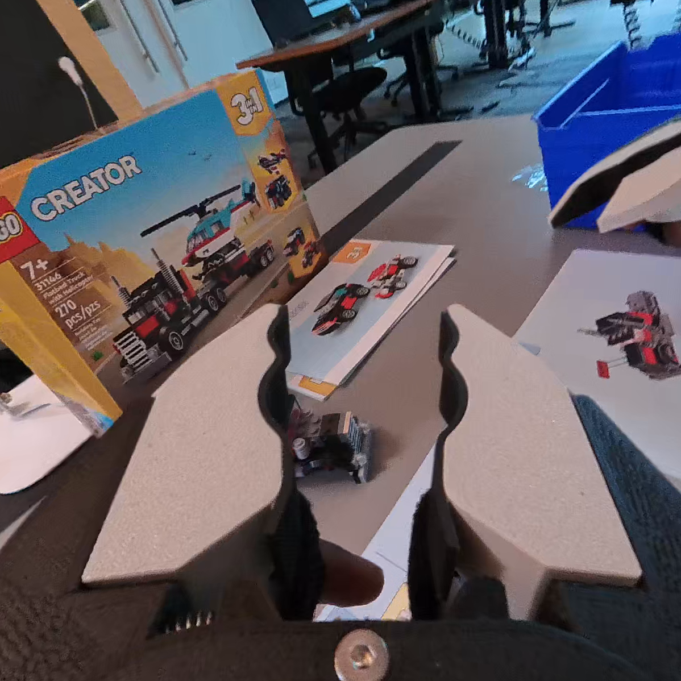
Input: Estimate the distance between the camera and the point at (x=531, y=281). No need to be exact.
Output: 0.36 m.
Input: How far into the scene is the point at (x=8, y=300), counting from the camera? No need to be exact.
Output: 0.28 m.
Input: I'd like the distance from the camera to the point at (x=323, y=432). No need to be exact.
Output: 0.26 m.
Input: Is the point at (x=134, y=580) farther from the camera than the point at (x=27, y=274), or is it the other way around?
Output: The point at (x=27, y=274).
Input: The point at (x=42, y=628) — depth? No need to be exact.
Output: 0.06 m.
